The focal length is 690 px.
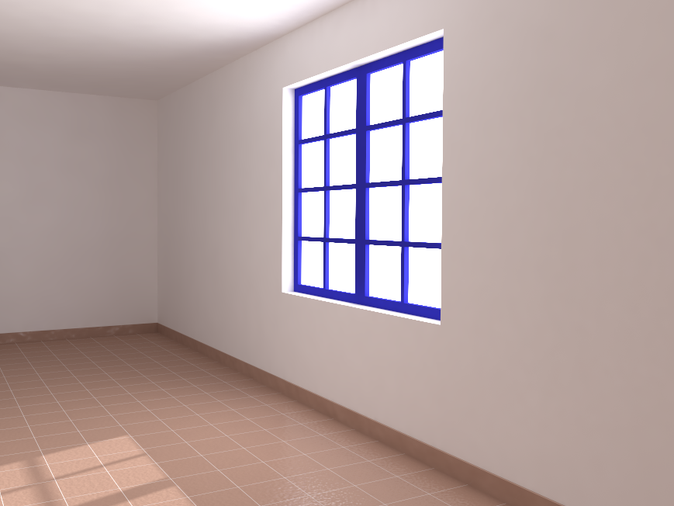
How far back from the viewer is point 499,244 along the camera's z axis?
302 cm

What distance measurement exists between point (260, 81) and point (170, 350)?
272 cm

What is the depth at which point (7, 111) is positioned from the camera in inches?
258

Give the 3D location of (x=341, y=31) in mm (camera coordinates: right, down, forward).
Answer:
(27, -1327, 4100)

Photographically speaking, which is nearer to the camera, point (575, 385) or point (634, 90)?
point (634, 90)

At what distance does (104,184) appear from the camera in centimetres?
707

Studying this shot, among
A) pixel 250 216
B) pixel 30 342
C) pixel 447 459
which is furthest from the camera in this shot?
pixel 30 342

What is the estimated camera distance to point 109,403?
450 centimetres

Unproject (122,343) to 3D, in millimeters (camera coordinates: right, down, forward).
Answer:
(-2111, 888, 6706)

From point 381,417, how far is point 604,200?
1.82 metres

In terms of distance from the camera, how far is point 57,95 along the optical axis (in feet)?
22.3

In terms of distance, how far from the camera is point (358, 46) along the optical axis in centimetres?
395

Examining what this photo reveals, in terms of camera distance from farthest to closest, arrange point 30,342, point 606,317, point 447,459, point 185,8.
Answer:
point 30,342
point 185,8
point 447,459
point 606,317

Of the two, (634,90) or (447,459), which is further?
(447,459)

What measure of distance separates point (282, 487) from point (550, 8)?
2351 mm

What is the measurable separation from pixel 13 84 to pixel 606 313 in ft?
19.3

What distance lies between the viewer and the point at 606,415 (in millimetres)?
2585

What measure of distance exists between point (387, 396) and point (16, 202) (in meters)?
4.64

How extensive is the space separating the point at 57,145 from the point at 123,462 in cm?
437

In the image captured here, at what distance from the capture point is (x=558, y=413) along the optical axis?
2.77 meters

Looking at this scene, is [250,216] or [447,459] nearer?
[447,459]

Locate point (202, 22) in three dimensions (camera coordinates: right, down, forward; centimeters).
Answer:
(-87, -150, 443)

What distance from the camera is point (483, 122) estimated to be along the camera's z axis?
309 cm
